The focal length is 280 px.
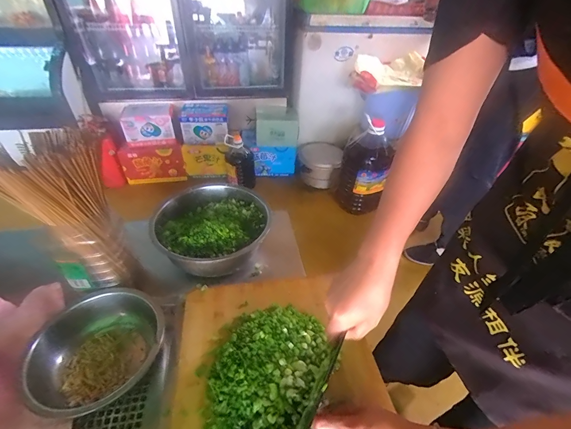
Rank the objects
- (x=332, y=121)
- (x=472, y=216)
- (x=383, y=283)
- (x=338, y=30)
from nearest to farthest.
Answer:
(x=383, y=283)
(x=472, y=216)
(x=338, y=30)
(x=332, y=121)

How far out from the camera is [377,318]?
0.347 meters

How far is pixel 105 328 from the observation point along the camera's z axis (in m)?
0.481

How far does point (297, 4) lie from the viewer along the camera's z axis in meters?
1.494

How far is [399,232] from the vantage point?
354 millimetres

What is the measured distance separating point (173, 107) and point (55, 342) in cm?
158.2

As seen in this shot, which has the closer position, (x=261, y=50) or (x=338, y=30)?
(x=338, y=30)

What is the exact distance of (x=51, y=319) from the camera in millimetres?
438

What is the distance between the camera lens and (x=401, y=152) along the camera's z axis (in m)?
0.370

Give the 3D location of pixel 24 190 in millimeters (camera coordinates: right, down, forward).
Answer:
(-331, -30, 356)

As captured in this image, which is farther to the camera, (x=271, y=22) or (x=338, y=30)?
(x=271, y=22)

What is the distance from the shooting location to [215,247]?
52.9 centimetres

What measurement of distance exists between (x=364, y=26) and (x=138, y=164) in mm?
1549

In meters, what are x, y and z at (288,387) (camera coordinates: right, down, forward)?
(0.004, 0.237, 0.385)

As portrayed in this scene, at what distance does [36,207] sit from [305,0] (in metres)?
1.626

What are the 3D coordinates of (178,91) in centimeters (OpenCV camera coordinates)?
(-73.0, -83.5, 190.6)

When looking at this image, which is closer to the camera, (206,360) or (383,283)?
(383,283)

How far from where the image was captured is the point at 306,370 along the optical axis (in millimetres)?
412

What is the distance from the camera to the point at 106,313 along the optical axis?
0.484 meters

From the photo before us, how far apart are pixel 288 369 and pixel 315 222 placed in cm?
129.1

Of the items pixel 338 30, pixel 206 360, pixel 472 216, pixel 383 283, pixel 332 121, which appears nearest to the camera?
pixel 383 283

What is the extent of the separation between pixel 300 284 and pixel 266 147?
1.373 metres

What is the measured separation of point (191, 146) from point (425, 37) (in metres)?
1.515
